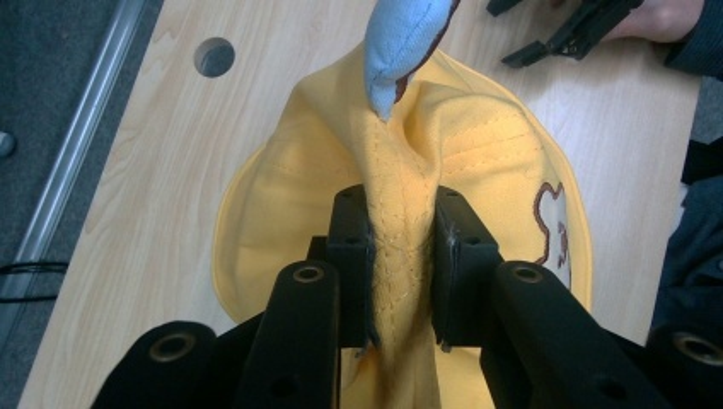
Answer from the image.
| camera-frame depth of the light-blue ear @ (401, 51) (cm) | 9 |
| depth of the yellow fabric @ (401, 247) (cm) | 9 |
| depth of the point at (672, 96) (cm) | 38 |
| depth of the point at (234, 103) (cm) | 42 |
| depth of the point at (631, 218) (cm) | 37 |
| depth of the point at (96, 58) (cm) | 115 |
